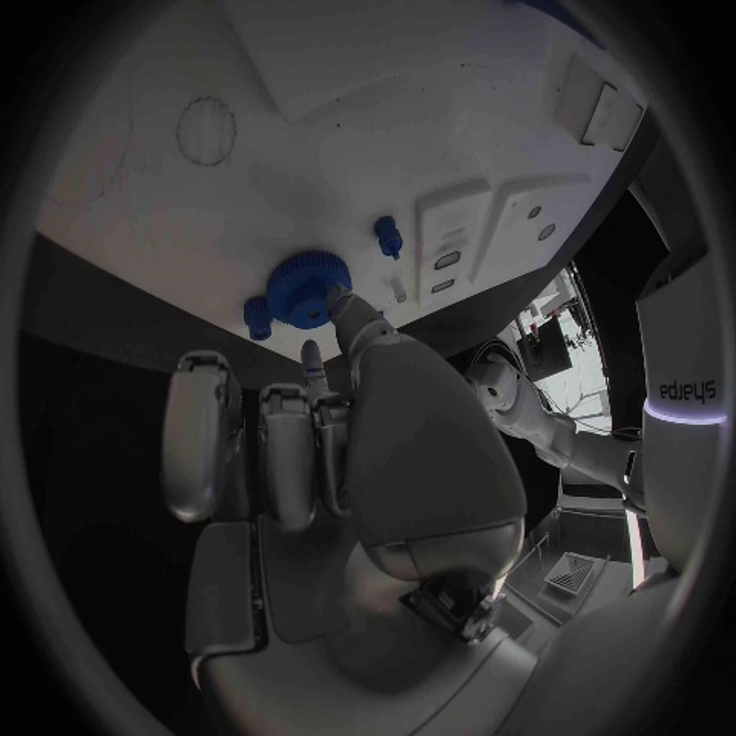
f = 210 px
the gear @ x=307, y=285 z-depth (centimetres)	12
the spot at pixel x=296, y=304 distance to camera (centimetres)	13
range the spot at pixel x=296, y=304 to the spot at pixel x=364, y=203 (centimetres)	7
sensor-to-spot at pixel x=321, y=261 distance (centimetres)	12
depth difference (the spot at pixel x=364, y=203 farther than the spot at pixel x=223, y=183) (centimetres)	4
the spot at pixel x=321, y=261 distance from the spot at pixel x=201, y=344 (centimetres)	13
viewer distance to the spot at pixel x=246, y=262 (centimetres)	10
